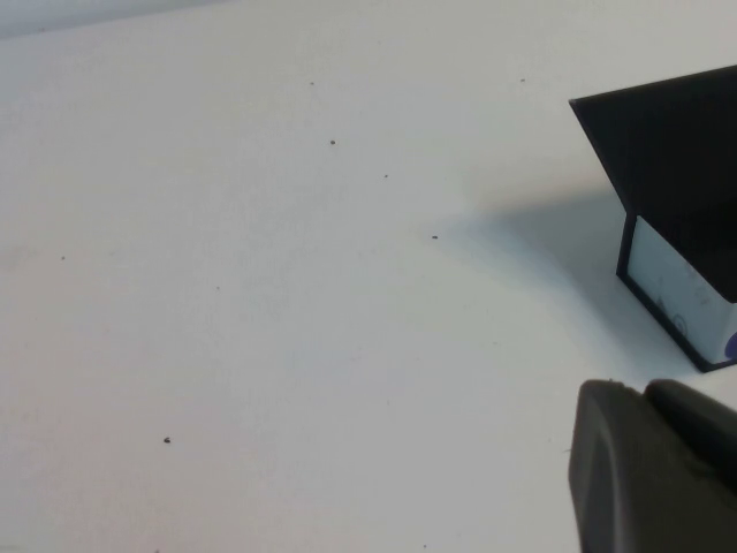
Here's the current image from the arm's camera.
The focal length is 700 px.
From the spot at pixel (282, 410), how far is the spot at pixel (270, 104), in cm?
approximately 26.1 cm

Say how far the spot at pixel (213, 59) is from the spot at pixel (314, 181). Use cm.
approximately 19.4 cm

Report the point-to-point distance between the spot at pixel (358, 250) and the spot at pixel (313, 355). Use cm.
approximately 7.1 cm

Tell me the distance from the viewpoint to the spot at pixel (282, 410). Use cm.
approximately 27.3 cm

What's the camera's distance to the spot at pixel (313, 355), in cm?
approximately 29.4 cm

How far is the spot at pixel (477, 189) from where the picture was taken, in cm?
approximately 37.5 cm

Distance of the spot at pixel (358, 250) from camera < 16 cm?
no

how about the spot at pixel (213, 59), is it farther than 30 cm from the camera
yes

